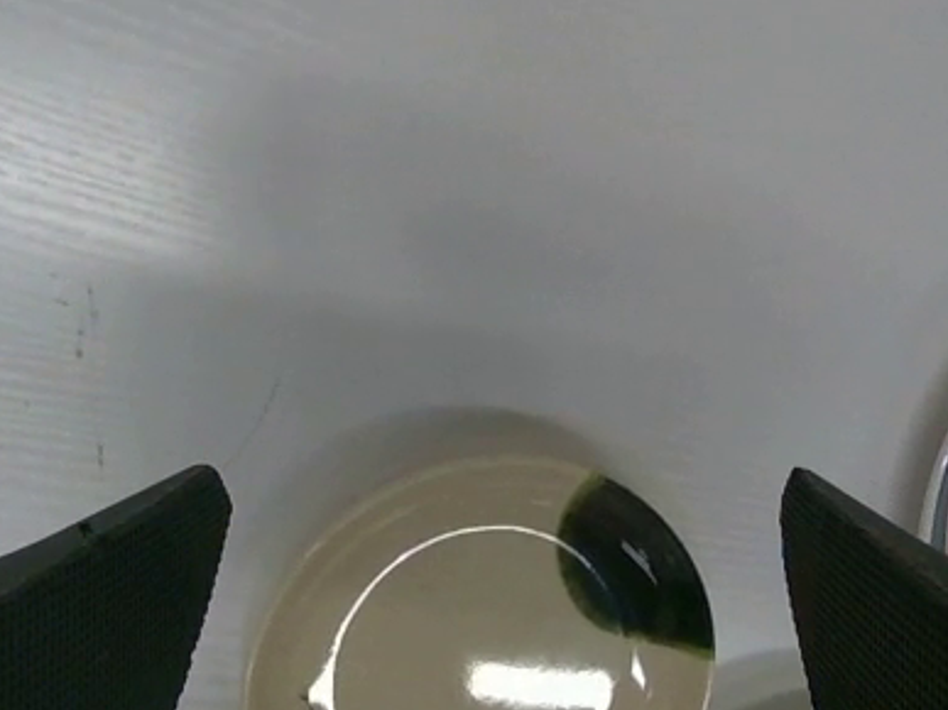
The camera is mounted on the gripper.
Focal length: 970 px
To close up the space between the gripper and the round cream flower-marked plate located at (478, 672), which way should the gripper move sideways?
left
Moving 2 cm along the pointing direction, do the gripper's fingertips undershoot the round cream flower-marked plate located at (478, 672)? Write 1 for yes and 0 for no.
1
